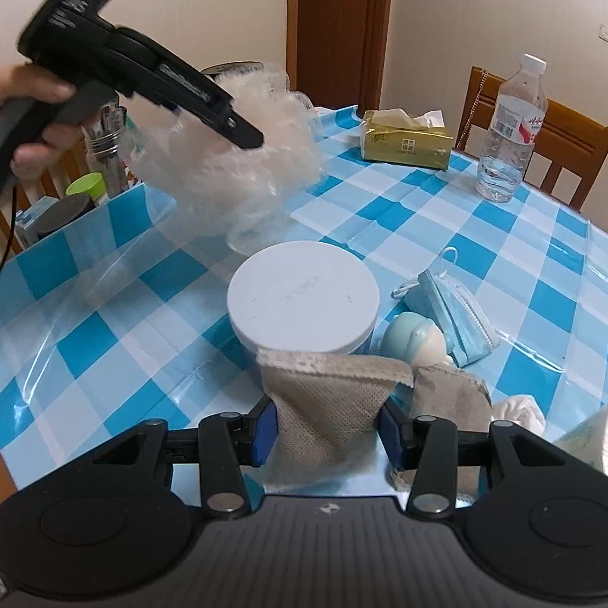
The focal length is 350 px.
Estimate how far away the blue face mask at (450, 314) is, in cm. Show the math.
True span ≈ 8.5 cm
Edges: (417, 278), (487, 354)
Apparent span = sqrt((487 - 417)^2 + (354 - 278)^2) = 103 px
Depth = focal length * true span / apparent span = 350 * 8.5 / 103 = 28.9 cm
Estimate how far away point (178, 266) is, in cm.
32.4
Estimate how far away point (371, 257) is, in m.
0.342
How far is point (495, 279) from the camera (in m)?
0.334
